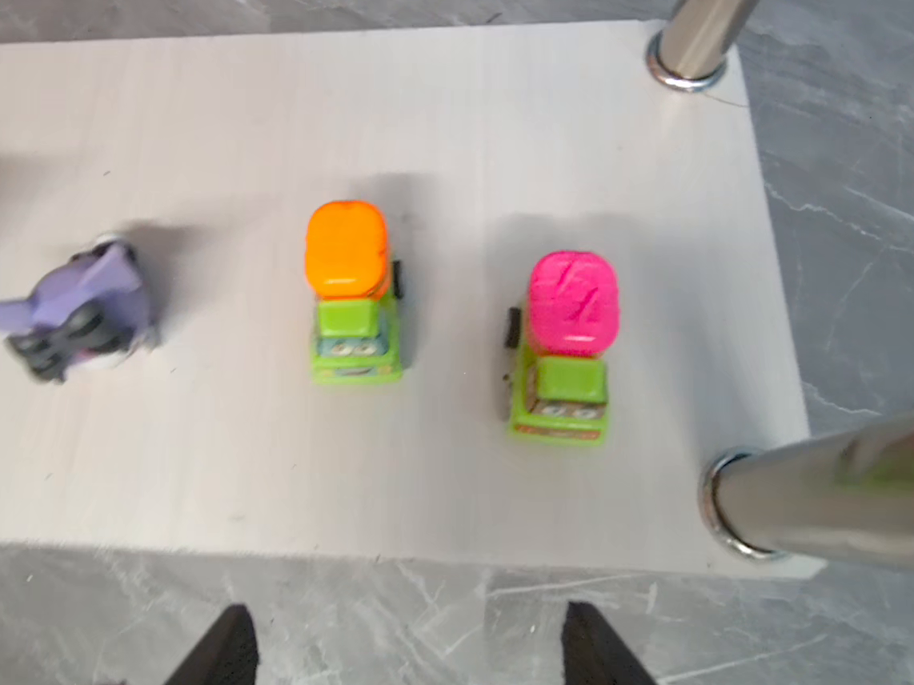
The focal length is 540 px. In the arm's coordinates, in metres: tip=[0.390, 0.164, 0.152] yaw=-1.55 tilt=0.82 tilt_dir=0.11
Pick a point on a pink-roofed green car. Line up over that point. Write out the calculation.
Pink-roofed green car: at (561, 333)
Where the gripper would land: (440, 578)
Offset right in the picture ≈ 0.037 m
Offset up in the picture ≈ 0.066 m
Picture right, in the arm's axes = (cos(yaw), sin(yaw)) = (cos(-1.55), sin(-1.55)) = (0.021, -1.000)
Picture up, in the arm's axes = (-sin(yaw), cos(yaw)) = (1.000, 0.021)
Move = offset right × picture right + offset up × picture up = 0.037 × (0.021, -1.000) + 0.066 × (1.000, 0.021) = (0.067, -0.036) m
Goal = tip + move = (0.390, 0.164) + (0.067, -0.036) = (0.457, 0.128) m
Length of the move = √(0.067² + (-0.036)²) = 0.076 m
Lined up before the move (within 0.02 m)? 0.076 ≥ 0.02, so no
